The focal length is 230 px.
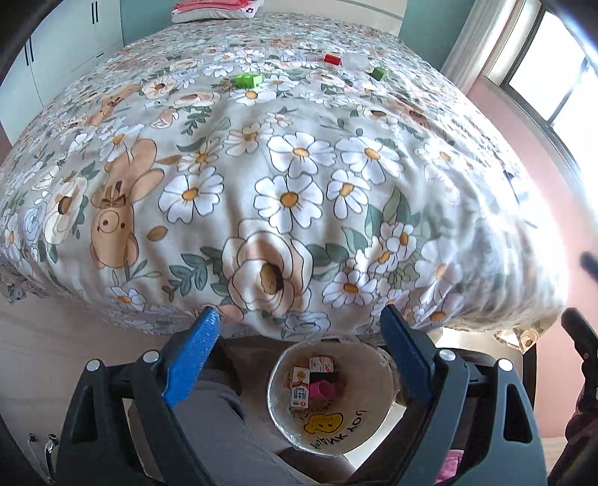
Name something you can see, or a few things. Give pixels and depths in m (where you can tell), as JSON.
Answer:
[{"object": "light green box", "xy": [247, 80], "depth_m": 0.298}, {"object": "clear wrapper", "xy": [355, 60]}, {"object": "pink cup", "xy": [323, 390], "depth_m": 0.541}, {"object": "red box", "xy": [333, 59], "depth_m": 0.433}, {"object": "bin", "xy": [368, 430], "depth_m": 0.330}, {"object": "dark green box", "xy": [379, 73], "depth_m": 0.441}]

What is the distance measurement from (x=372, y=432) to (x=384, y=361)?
0.150m

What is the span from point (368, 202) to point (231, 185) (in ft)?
0.431

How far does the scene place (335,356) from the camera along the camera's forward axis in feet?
1.907

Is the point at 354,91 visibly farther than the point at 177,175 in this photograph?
Yes

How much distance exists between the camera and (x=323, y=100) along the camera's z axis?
0.311 metres

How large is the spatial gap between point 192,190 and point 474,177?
15.82 inches

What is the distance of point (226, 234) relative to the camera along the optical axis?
0.603 feet

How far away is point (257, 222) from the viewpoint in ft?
0.622

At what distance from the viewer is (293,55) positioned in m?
0.435

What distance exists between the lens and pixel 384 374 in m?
0.390

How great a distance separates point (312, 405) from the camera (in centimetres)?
50.8

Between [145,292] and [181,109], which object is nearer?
[145,292]

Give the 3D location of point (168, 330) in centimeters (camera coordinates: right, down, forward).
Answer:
(-23.2, 14.3, 33.2)

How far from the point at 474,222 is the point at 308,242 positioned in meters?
0.213

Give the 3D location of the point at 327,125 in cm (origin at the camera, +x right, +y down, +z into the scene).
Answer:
(3.4, -16.0, 26.6)

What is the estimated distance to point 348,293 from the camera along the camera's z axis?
210mm

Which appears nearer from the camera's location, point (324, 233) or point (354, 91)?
point (324, 233)
